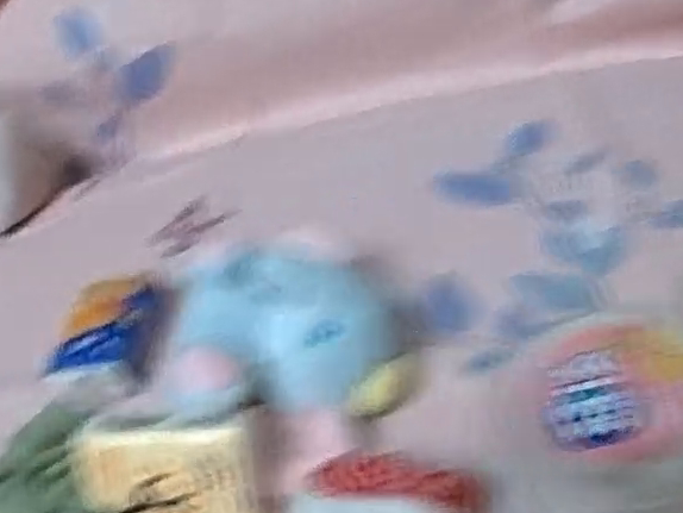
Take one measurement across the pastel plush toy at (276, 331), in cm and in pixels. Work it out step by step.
Physical size ≈ 10.5 cm
Edges: (176, 314), (403, 353)
Size in the image = √((403 - 176)² + (353 - 314)²) = 230 px
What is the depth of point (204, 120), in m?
0.586
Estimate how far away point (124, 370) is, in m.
0.370
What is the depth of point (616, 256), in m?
0.361
